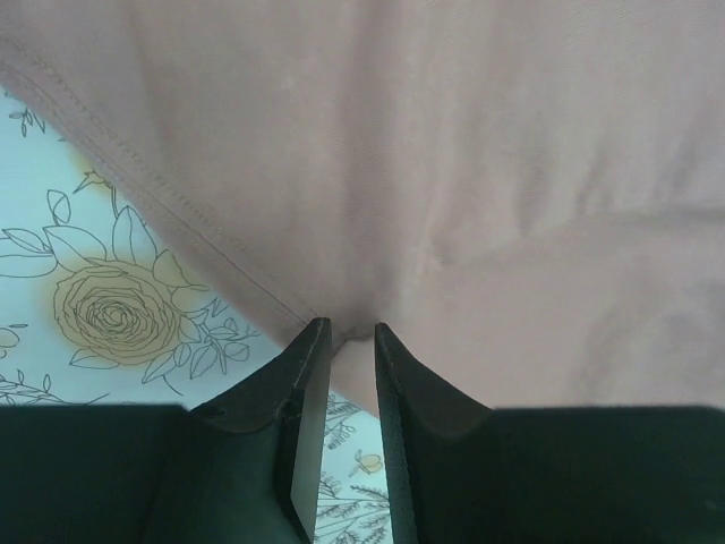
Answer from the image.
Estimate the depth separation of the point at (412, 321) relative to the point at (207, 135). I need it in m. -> 0.044
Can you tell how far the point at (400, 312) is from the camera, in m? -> 0.161
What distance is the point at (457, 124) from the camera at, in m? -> 0.132
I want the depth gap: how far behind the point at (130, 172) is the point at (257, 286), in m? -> 0.026
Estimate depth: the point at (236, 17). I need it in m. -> 0.107
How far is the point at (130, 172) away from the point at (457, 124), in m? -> 0.095
